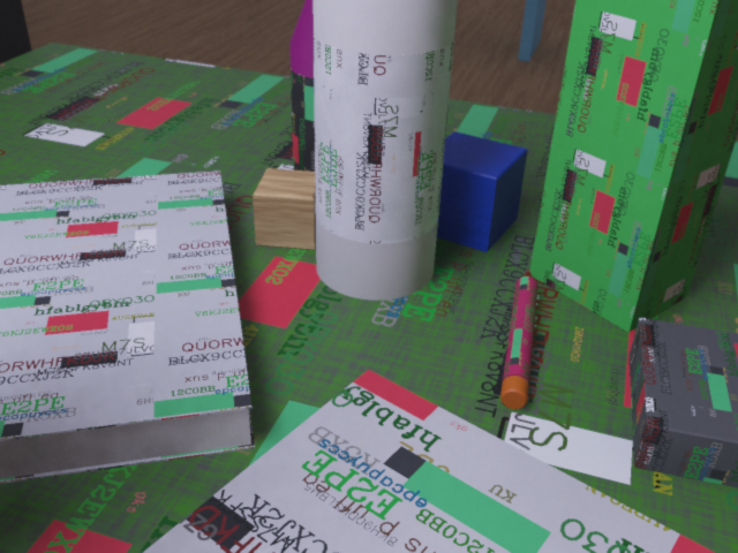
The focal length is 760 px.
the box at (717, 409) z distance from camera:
35 centimeters.
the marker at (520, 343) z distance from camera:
41 centimeters.
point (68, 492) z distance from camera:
34 centimeters.
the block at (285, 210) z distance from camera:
50 centimeters.
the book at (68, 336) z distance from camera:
38 centimeters.
